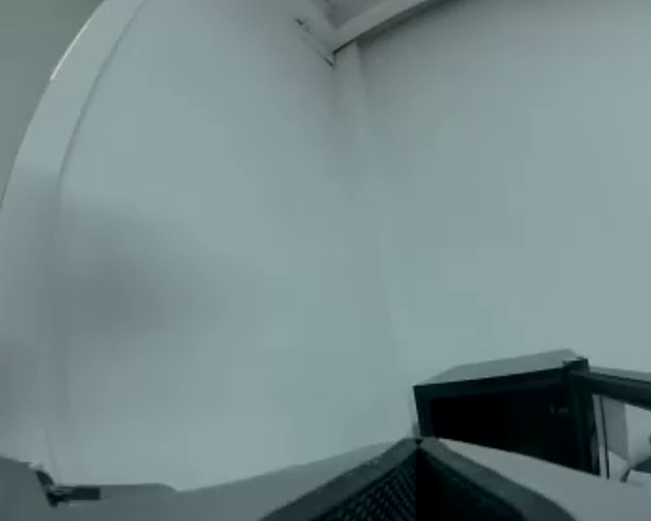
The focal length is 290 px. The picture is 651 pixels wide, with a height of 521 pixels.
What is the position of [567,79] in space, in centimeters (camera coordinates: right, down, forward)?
(83.0, -73.5, 75.7)

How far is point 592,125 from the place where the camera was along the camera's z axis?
0.680 m

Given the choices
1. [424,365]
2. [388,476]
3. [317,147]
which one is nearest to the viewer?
[388,476]

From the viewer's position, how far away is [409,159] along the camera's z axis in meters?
1.115

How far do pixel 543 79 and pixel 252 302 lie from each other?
1.282 m

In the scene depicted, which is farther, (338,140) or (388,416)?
(338,140)

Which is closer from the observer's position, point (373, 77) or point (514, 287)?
point (514, 287)

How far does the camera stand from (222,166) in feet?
2.858

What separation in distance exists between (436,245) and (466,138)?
1.431ft

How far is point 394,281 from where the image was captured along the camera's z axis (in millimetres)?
1046

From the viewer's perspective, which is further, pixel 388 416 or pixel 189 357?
pixel 388 416

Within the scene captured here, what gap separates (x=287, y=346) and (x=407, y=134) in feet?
3.094

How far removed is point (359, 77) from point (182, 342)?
1429 mm

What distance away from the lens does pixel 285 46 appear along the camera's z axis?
49.82 inches

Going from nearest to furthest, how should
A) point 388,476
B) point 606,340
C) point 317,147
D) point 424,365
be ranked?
point 388,476 → point 606,340 → point 424,365 → point 317,147

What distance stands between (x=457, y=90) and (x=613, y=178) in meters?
0.708

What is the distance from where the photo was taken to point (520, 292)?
29.63 inches

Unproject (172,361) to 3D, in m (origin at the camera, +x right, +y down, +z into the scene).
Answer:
(-0.343, 0.206, 0.612)

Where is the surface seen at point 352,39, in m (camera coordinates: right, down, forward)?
(0.075, -1.258, 1.491)

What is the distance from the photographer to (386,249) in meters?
1.093

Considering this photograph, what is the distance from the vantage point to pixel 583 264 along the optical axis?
0.641 metres

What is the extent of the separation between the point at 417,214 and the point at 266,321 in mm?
646

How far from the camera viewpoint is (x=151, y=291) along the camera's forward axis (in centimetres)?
63.2
